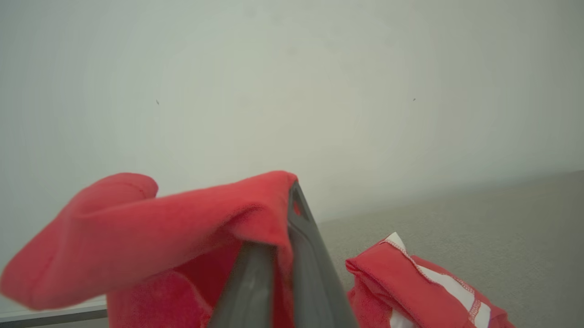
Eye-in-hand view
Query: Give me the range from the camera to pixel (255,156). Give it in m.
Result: 0.502 metres from the camera.
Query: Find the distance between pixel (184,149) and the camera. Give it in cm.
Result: Looks like 48.1 centimetres.
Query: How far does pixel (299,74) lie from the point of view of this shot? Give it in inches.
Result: Around 17.2 inches.
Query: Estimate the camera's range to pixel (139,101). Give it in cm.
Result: Around 43.1 centimetres.
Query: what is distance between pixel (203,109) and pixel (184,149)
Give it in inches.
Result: roughly 3.9 inches
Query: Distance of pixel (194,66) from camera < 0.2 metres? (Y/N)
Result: N
